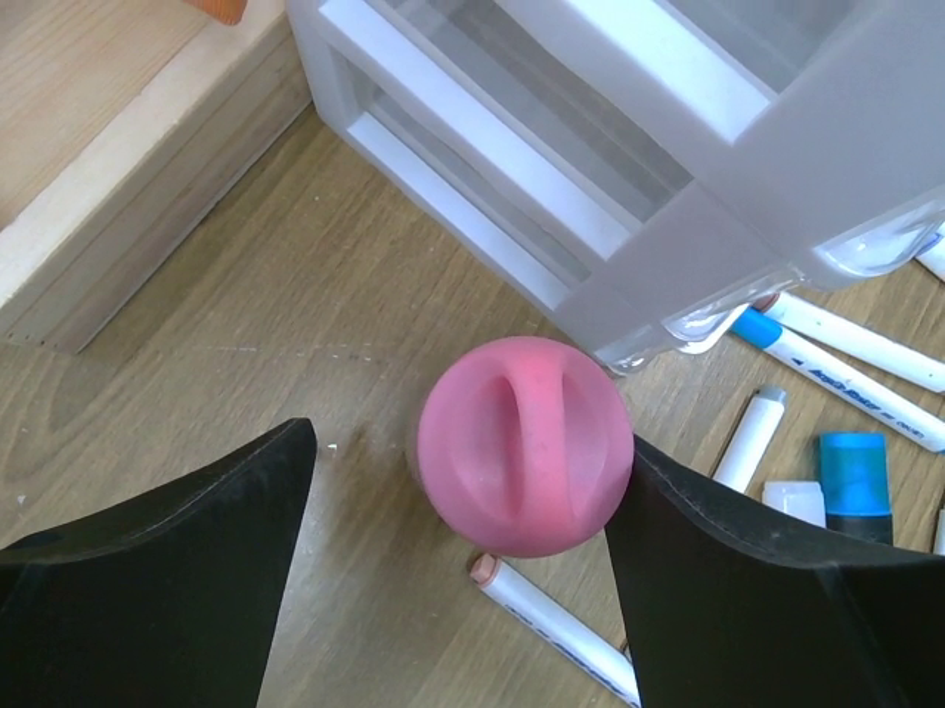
Once the picture is given a quarter turn to the right, is the blue cap located at (854, 483) positioned higher or lower than the white pen located at (496, 578)?
lower
If every pixel's x is replaced by the image width minus x, which side of the white pen located at (496, 578) does the blue cap located at (854, 483) land on, right or left?
left
